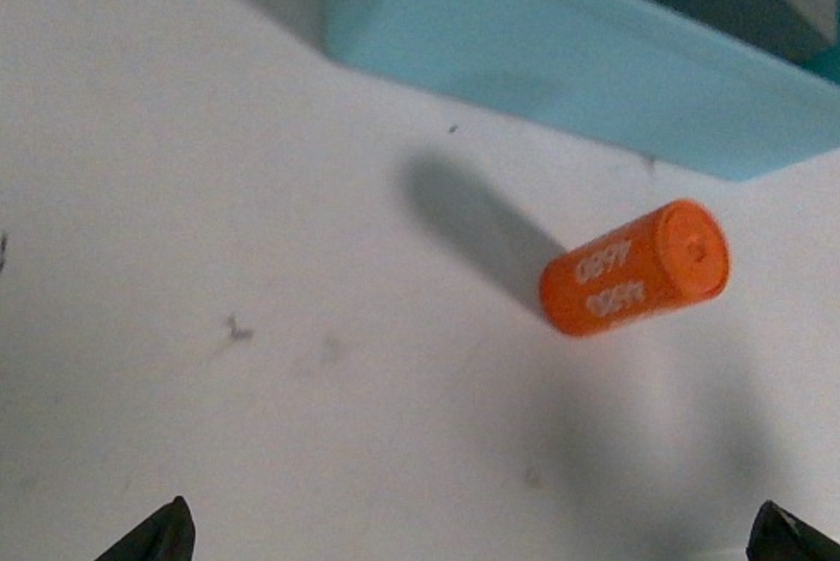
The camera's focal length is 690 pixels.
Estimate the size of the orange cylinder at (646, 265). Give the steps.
Physical size ≈ 8.9 cm
Edge pixels: (542, 300), (725, 239)
Apparent size = √((725 − 542)² + (300 − 239)²) = 193 px
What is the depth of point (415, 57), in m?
0.294
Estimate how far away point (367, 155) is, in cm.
32.8
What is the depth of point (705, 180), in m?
0.441
